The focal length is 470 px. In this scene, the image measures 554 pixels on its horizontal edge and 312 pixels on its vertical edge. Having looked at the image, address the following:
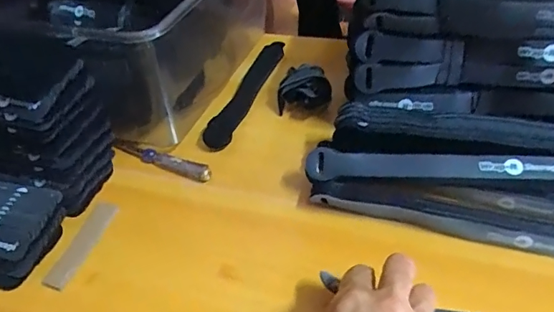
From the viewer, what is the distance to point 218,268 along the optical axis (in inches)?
14.22

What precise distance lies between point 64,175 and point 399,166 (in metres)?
0.290

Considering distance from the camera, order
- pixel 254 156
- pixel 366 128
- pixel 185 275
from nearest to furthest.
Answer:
pixel 185 275, pixel 366 128, pixel 254 156

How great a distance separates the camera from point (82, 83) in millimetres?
386

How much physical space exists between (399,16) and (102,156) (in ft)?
0.966

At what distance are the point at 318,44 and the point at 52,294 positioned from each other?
43.2 cm

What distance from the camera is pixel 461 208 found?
379 millimetres

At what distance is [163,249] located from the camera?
0.386 metres

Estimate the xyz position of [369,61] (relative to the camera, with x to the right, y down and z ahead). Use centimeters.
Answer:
(8.4, -8.6, 43.4)

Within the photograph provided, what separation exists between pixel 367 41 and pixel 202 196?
206mm

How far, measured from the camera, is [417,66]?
0.429 metres

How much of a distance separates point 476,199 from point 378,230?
8.0 cm

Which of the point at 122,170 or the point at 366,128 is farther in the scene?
the point at 122,170

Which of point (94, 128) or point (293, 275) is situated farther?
point (94, 128)

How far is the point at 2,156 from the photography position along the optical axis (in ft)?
1.339

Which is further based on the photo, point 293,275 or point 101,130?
point 101,130

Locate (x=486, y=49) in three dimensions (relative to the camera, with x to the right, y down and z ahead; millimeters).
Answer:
(178, -90, 409)

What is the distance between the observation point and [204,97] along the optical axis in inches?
21.28

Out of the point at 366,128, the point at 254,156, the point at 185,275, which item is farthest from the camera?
the point at 254,156

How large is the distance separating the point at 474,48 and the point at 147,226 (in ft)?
1.065

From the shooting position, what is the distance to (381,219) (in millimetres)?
388

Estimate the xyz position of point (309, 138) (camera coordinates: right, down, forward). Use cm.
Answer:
(3.4, -1.8, 48.5)

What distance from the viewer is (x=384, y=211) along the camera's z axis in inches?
15.21
